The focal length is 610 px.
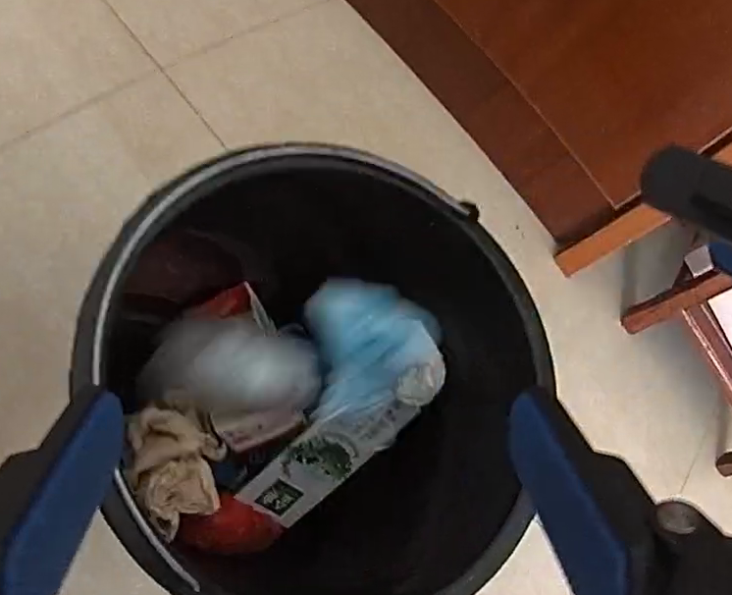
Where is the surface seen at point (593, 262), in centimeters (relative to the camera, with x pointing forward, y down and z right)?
(73.2, -4.0, 29.3)

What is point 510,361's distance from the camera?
331 mm

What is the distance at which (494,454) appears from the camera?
325mm

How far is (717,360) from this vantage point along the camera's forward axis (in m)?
0.649

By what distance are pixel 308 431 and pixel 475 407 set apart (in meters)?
0.105

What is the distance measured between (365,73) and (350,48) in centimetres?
3.9

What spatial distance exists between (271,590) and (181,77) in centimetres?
49.1

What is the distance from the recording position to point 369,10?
677 millimetres

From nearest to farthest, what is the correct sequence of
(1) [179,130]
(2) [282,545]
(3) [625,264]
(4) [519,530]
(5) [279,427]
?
(4) [519,530], (5) [279,427], (2) [282,545], (1) [179,130], (3) [625,264]

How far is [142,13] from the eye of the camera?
1.846ft

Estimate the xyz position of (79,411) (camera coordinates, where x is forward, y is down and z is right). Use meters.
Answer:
(0.098, 0.022, -0.051)

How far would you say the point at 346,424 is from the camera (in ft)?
1.229

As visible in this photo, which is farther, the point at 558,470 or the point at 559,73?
the point at 559,73

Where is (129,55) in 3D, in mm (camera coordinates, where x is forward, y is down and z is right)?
(539, -244, -239)

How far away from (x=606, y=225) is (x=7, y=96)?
2.074 ft

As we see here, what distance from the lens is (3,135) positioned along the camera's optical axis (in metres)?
0.456

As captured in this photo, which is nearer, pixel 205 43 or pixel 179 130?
pixel 179 130

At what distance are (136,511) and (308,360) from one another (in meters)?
0.172

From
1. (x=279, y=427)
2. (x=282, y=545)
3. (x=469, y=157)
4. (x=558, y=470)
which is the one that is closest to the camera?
(x=558, y=470)

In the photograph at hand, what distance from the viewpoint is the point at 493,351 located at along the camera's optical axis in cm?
34.2

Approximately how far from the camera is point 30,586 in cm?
6.9

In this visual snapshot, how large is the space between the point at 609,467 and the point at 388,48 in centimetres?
69.3
